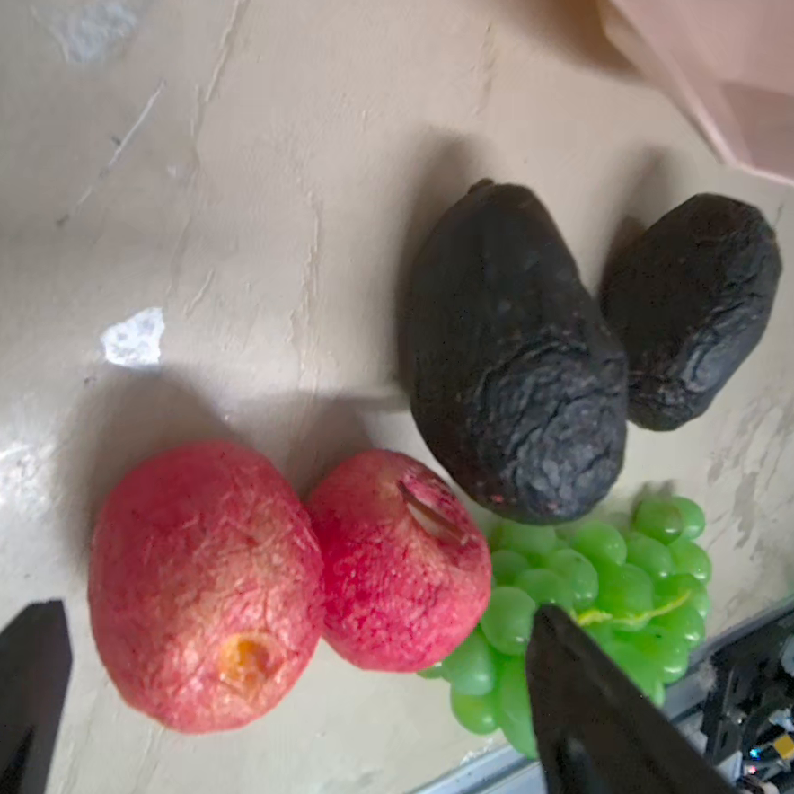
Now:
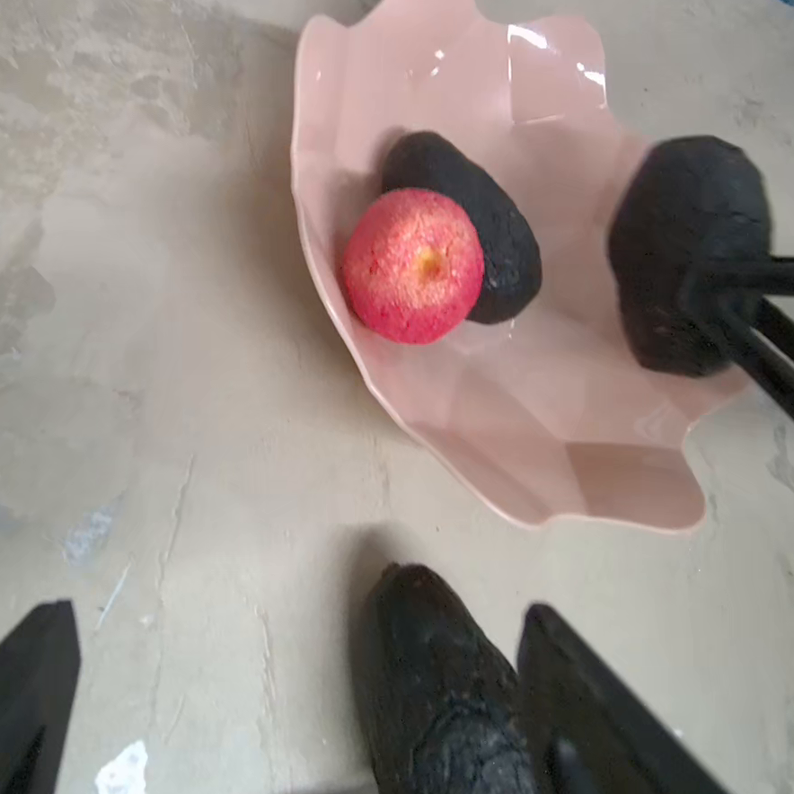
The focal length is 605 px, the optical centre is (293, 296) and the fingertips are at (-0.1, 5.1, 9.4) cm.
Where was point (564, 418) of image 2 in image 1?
[729, 54]
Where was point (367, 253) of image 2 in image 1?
out of view
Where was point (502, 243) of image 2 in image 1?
out of view
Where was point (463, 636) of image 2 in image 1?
[566, 272]
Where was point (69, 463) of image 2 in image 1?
out of view
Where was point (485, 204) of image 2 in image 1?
out of view
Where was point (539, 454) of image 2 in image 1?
[702, 86]
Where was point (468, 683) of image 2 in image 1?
[569, 320]
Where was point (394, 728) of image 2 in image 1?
[466, 350]
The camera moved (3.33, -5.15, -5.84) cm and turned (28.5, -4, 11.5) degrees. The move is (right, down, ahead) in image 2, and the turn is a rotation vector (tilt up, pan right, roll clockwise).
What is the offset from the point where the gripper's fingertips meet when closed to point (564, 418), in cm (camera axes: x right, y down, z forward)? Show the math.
Same point in image 1: (729, 54)
Lens distortion: small
With the camera's turn undone = (729, 54) rotated by (-28.5, 4, -11.5) degrees = (723, 280)
Shift in x = 723 - 564 = 159 px
Pixels from centre = 723 - 293 = 430 px
Depth = (focal length × move right - pixels from centre × move ahead) / shift = (605 × 3.33 - 430 × (-5.84)) / 159 = (2014.65 - (-2511.2)) / 159 = 4525.85 / 159 = 28.5 cm
Right of the camera ≈ 12.8 cm
Down from the camera ≈ 5.4 cm
Offset = (right, down, depth) - fingertips = (12.8, 5.4, 28.5) - (-0.1, 5.1, 9.4) = (12.9, 0.3, 19.1) cm
Between the fingers? no
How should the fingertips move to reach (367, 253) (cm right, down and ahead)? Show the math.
Same point in image 1: out of view, so can't triangulate
Estimated depth ≈ 22.2 cm
Right of the camera = (x - centre x) × depth / focal length = (367 - 293) × 22.2 / 605 = 2.7 cm
Down from the camera = (y - centre y) × depth / focal length = (253 - 296) × 22.2 / 605 = -1.6 cm
Offset = (right, down, depth) - fingertips = (2.7, -1.6, 22.2) - (-0.1, 5.1, 9.4) = (2.8, -6.7, 12.8) cm
Between the fingers? no
